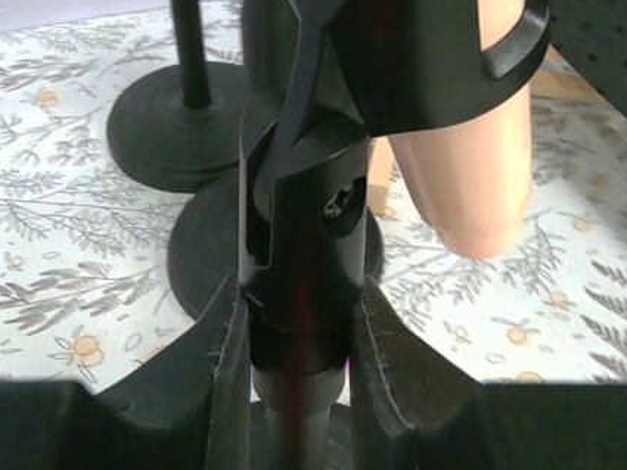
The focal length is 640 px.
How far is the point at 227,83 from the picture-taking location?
15.72 inches

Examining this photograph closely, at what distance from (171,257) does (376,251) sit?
102 mm

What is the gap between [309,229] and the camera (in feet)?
0.36

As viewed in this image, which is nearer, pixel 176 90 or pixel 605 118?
pixel 176 90

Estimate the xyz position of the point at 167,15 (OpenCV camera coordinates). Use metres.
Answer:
(-0.115, -0.173, 0.489)

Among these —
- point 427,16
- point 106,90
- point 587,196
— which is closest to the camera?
point 427,16

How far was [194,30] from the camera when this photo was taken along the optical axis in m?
0.34

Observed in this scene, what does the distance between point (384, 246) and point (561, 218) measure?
103 millimetres

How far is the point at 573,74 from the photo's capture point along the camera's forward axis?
424 mm

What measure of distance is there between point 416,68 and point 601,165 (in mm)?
323

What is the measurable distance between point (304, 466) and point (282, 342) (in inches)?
1.59

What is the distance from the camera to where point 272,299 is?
0.12 metres

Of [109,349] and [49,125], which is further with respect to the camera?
[49,125]

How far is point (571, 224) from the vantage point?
350 mm

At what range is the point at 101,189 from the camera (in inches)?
14.20

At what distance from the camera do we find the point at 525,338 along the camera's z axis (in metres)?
0.30

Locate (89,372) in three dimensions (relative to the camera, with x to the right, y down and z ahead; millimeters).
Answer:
(-100, 61, 285)

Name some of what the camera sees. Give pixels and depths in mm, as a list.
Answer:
- peach-pink microphone (478,136): 123 mm
